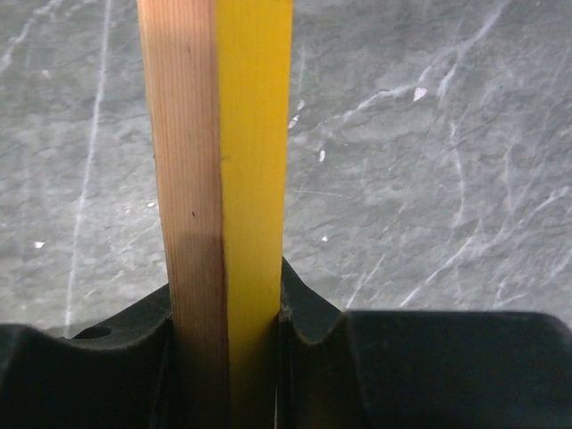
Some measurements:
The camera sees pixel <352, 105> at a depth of ten inches.
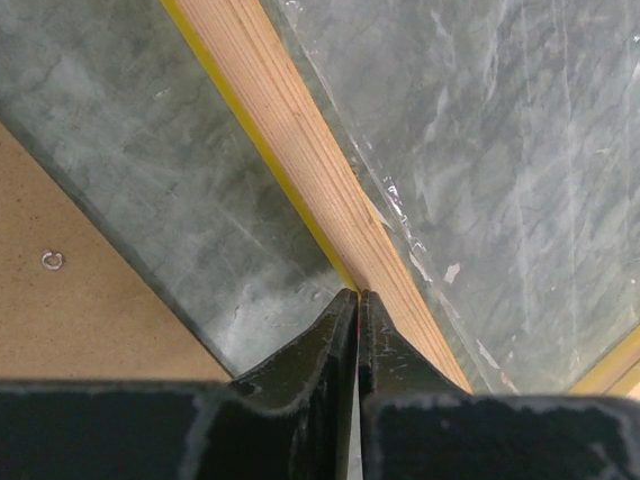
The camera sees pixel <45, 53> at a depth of five inches.
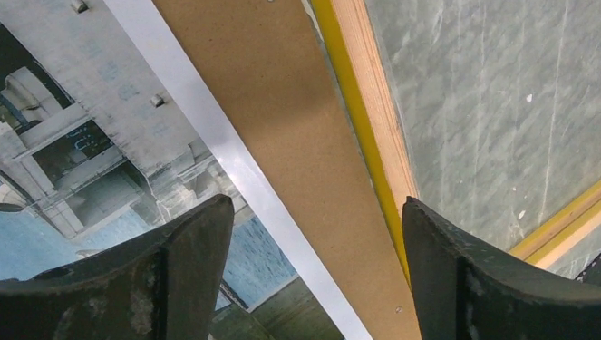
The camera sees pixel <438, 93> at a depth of nine inches.
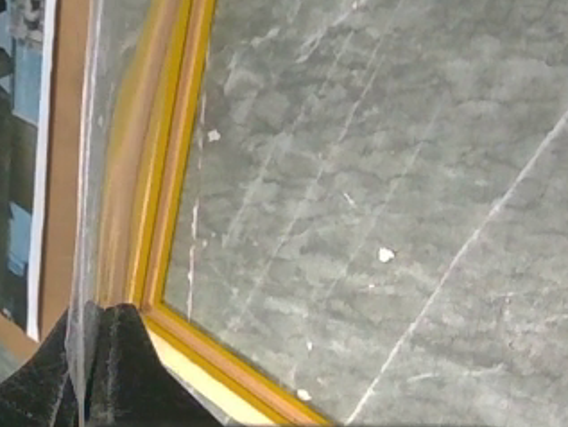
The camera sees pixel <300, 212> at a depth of fifteen inches.
